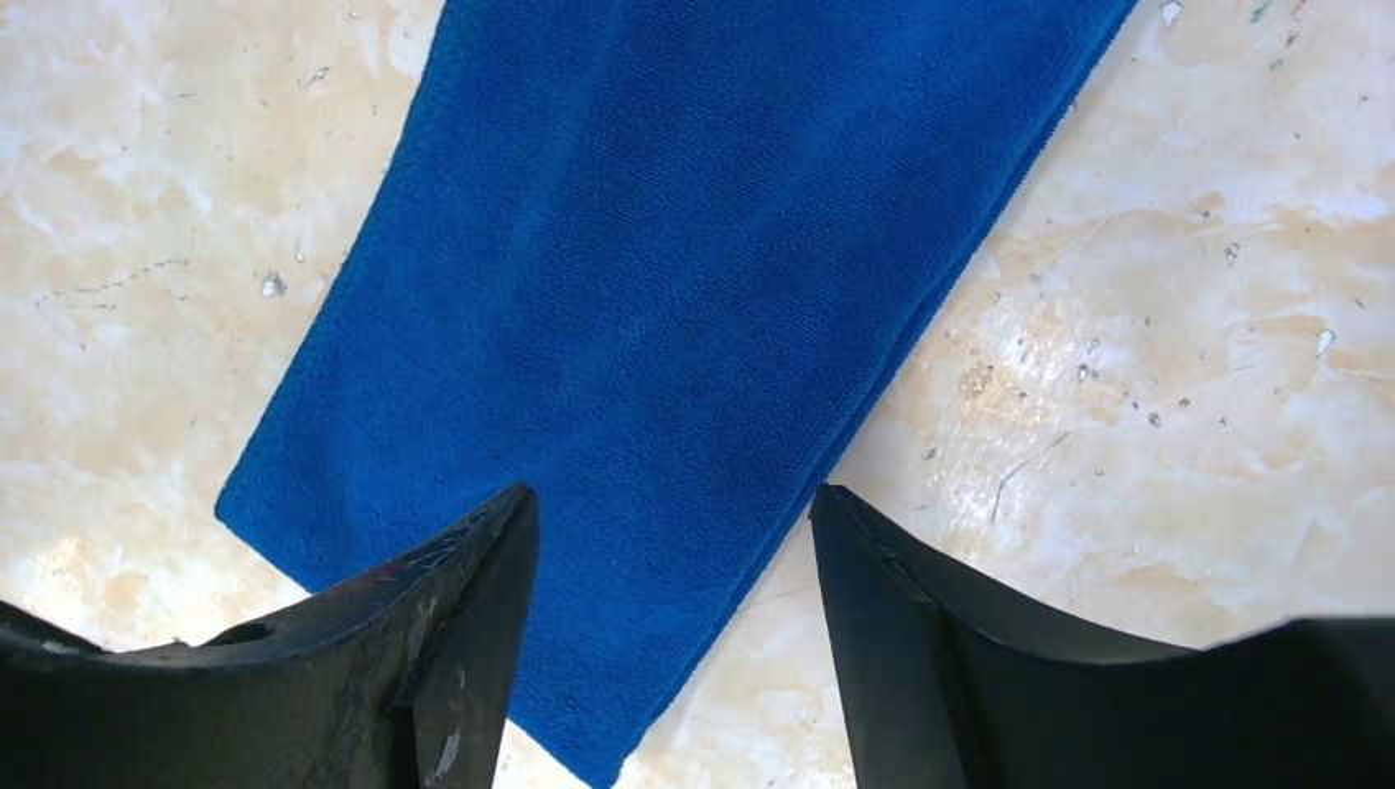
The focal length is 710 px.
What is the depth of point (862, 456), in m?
0.19
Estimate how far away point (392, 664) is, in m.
0.08
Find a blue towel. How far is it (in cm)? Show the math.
Pixel: (699, 184)
Endpoints: (414, 104), (872, 401)
Size in pixels = √((872 - 414)² + (401 - 104)²) = 546 px
True size ≈ 15.0 cm
Depth = focal length × true size / size in pixels = 710 × 15.0 / 546 = 19.5 cm
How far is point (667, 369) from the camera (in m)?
0.20
